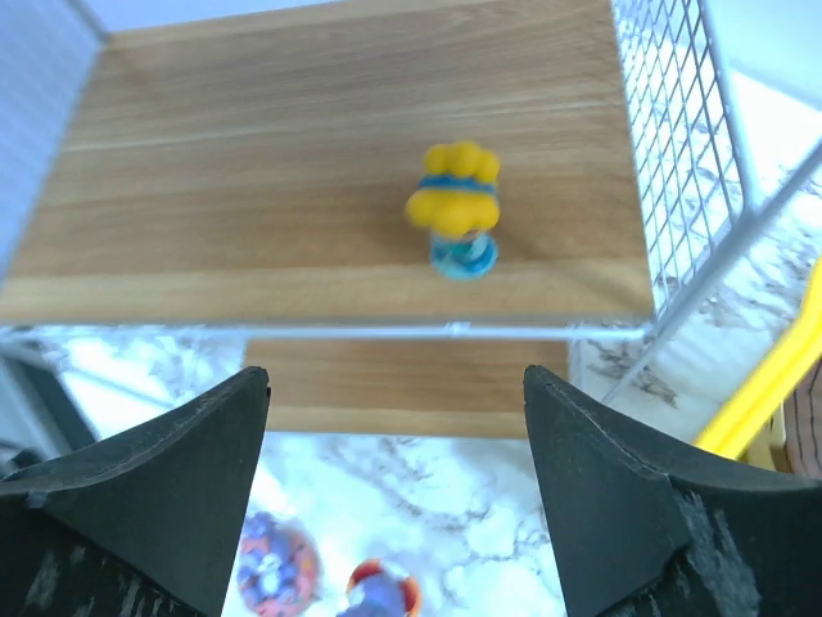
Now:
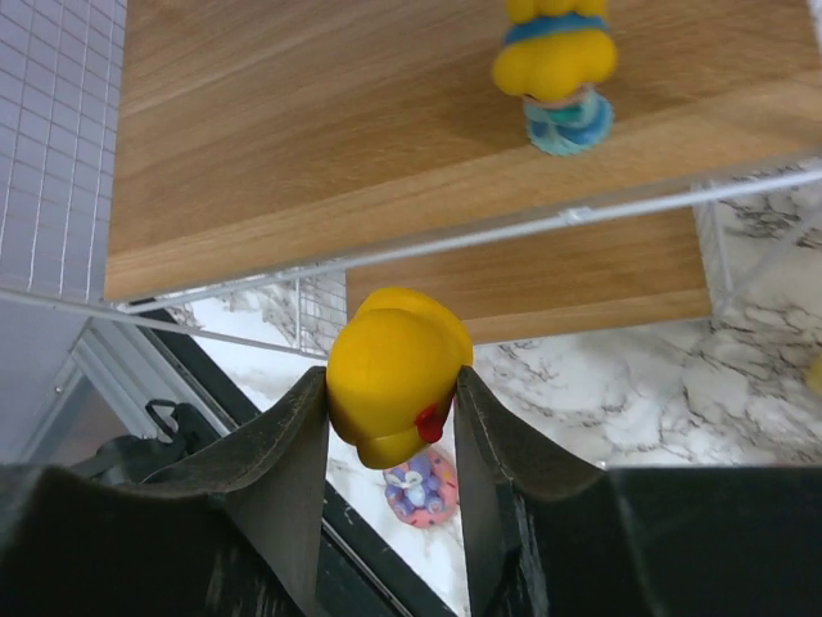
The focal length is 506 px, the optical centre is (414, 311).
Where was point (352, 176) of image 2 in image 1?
[275, 256]
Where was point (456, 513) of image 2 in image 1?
[310, 607]
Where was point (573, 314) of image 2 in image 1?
[454, 419]
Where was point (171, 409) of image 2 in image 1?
[15, 452]
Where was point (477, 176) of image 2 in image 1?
[383, 280]
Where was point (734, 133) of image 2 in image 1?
[582, 289]
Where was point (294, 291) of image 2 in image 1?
[190, 350]
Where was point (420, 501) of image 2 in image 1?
[274, 589]
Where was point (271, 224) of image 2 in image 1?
[188, 282]
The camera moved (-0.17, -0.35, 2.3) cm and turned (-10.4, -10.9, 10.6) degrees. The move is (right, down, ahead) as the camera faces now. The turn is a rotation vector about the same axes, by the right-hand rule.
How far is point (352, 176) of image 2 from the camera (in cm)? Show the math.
In image 1: (275, 256)
Lens distortion: small
With the camera's turn undone = (275, 256) rotated by (10.4, 10.9, -10.6) degrees = (355, 182)
Disparity in y = 182 - 176 = 6 px, too small to triangulate
Depth ~ 19.5 cm
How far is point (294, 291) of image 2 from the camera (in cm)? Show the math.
In image 1: (190, 350)
Lens distortion: small
With the camera's turn undone = (190, 350) rotated by (10.4, 10.9, -10.6) degrees = (300, 288)
Disparity in x = 300 - 294 = 6 px, too small to triangulate
Depth ~ 50.4 cm
